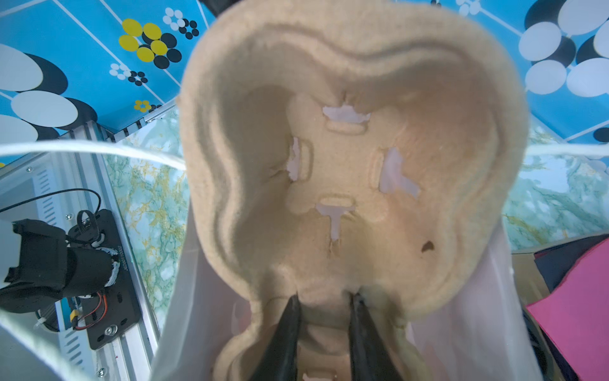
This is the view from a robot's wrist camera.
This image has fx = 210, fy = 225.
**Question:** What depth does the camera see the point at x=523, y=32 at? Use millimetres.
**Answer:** Roughly 366 millimetres.

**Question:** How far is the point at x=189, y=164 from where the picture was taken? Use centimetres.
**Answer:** The point at x=189, y=164 sits about 6.6 centimetres away.

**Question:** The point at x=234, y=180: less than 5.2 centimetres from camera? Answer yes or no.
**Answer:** no

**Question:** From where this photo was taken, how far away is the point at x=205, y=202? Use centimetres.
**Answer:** Estimated at 6.9 centimetres.

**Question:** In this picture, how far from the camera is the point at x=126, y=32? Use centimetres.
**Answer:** About 38.7 centimetres from the camera.

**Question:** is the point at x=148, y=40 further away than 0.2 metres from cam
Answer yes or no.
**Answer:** yes

